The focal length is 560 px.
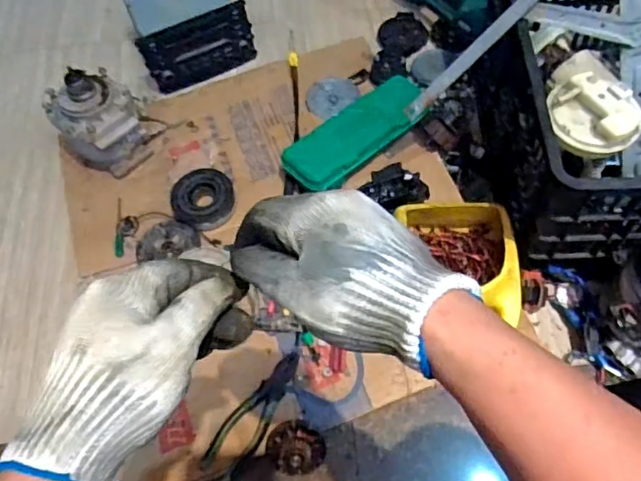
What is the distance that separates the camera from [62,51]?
125.2cm

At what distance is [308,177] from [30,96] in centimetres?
66.9

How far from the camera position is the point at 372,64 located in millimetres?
1103

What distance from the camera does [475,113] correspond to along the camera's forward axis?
1027 millimetres

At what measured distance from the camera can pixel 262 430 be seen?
789 millimetres

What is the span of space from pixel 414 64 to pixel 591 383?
0.937 metres

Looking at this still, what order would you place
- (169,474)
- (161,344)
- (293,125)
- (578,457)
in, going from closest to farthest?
(578,457) → (161,344) → (169,474) → (293,125)

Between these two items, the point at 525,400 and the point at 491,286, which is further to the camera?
the point at 491,286

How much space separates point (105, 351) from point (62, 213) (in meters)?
0.819

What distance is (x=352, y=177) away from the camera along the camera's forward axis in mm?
966

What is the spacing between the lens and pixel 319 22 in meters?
1.209

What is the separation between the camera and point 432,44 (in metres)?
1.128

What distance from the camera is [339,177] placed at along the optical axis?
919 millimetres

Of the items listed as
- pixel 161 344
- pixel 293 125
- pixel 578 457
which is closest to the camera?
pixel 578 457

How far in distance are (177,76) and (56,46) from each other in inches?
13.62

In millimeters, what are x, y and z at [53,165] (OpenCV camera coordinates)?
(-502, -141, 1088)

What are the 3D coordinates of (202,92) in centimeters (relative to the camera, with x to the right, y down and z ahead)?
(-23.5, -29.6, 113.5)

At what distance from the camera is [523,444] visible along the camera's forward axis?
25.8cm

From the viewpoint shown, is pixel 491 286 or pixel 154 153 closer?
pixel 491 286

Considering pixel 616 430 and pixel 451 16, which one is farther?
pixel 451 16

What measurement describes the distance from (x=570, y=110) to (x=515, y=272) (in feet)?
0.752

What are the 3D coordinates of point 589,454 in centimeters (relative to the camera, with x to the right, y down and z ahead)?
(12.2, 9.7, 24.9)

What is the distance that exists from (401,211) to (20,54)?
94.7 cm
